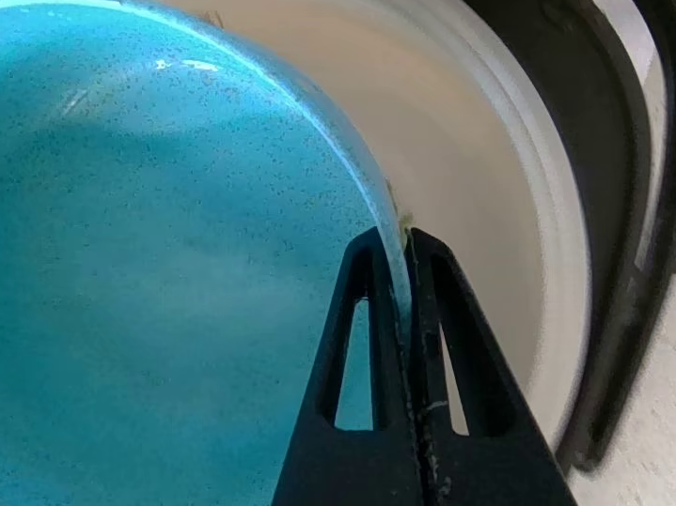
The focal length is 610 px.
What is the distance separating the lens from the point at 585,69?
0.184 meters

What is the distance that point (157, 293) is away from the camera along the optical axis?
15.7cm

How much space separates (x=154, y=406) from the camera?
0.152 m

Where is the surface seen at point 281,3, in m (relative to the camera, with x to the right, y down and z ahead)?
(-0.017, -0.077, 0.189)

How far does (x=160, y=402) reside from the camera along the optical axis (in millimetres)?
153

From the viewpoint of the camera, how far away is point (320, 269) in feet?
0.493

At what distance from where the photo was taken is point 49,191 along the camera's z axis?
152mm

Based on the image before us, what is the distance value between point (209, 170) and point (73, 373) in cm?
6.2

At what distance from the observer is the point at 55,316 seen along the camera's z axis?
15.4cm

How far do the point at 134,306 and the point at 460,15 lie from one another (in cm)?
12.4

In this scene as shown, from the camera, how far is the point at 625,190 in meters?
0.187

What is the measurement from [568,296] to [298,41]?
0.376 ft

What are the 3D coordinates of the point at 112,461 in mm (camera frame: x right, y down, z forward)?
(-53, 49, 141)

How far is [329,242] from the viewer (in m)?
0.147

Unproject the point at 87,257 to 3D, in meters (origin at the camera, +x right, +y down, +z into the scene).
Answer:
(-0.064, 0.001, 0.156)

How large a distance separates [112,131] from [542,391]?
0.451ft

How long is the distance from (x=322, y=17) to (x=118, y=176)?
82 mm

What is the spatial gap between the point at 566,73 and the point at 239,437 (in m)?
0.141
